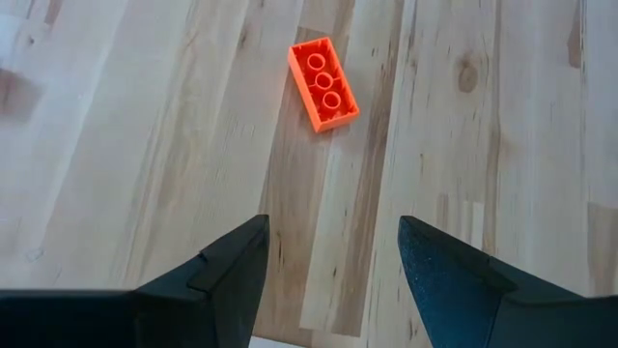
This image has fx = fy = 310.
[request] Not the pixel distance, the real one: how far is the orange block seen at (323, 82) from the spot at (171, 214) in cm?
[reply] about 14.7 centimeters
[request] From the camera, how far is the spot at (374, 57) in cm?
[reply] about 26.4 centimeters
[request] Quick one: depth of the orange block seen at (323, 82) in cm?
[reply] about 23.6 centimeters
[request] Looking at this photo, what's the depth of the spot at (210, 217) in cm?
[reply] about 22.4 centimeters
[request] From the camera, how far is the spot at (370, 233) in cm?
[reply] about 23.7 centimeters
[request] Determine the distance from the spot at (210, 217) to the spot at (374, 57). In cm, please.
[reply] about 18.5 centimeters
